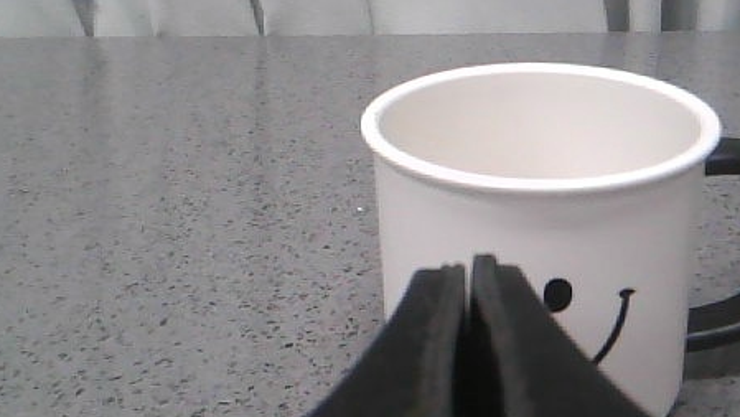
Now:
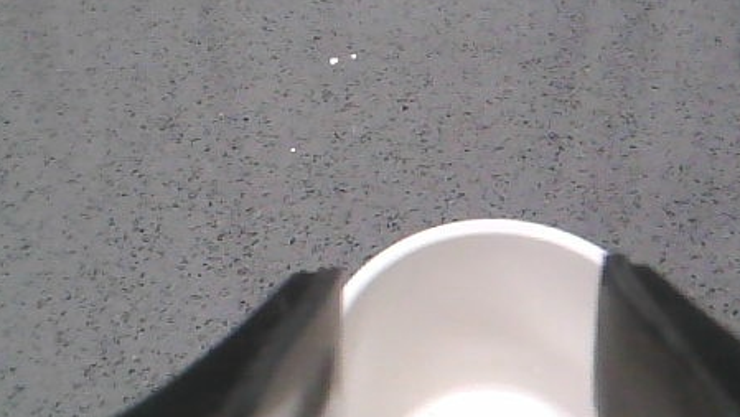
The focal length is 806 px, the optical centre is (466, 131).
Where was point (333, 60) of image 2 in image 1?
hidden
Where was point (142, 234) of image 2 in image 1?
[187, 206]
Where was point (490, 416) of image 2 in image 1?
hidden
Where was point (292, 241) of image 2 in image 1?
[330, 209]
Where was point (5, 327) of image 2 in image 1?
[47, 261]
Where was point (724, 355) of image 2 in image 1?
on the gripper
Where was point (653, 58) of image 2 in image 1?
hidden
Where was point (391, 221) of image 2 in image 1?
hidden
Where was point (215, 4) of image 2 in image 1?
[267, 80]
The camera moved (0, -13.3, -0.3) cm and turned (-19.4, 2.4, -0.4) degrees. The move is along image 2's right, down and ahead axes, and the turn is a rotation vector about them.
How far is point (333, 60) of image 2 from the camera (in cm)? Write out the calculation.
Same point in image 1: hidden, so can't triangulate
Depth ≈ 44.9 cm
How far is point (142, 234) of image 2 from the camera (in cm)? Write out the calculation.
Same point in image 1: (187, 206)
Lens distortion: small
With the camera's turn undone = (187, 206) rotated by (19.4, -2.4, 0.4) degrees = (141, -74)
Shift in y = -74 − 234 = -308 px
Pixels from centre = -74 − 131 = -205 px
Depth = (focal length × move down − pixels from centre × move ahead) ÷ shift = (806 × (-13.3) − (-205) × (-0.3)) ÷ (-308) = (-10719.8 − 61.5) ÷ (-308) = -10781.3 ÷ (-308) = 35.0 cm
